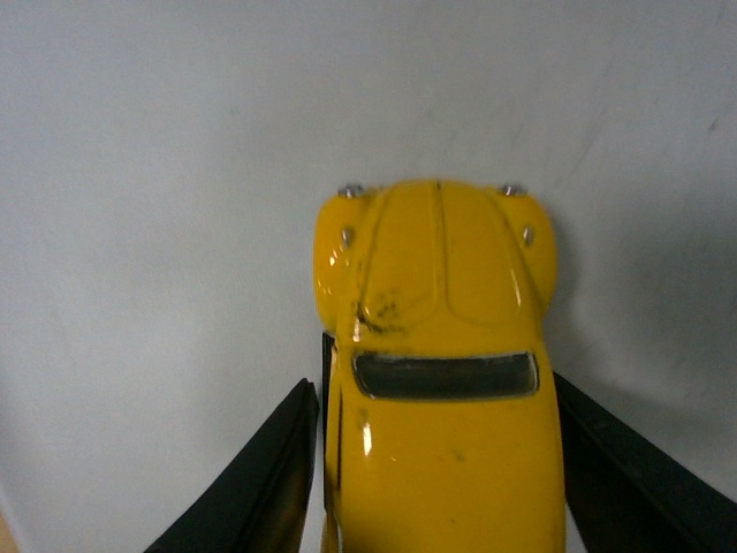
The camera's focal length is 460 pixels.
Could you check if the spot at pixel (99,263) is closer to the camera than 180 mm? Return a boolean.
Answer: true
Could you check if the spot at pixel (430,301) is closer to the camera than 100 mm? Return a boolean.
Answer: true
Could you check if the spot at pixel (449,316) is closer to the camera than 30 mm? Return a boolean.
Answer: false
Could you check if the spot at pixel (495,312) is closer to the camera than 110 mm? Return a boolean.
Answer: true
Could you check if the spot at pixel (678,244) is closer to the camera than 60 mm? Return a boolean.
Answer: false
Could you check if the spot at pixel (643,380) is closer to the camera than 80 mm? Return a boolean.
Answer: false
